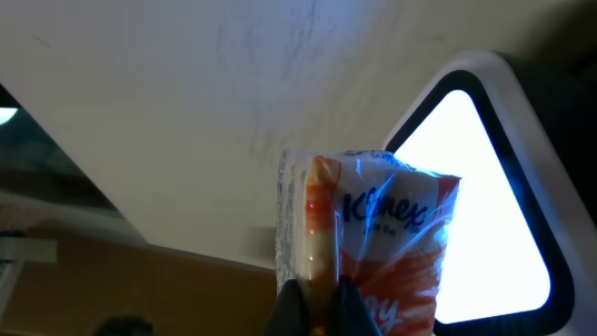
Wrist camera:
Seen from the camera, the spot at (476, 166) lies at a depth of 11.6 cm.
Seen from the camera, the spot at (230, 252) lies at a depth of 77.3 cm.
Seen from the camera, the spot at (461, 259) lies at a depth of 12.3 cm.
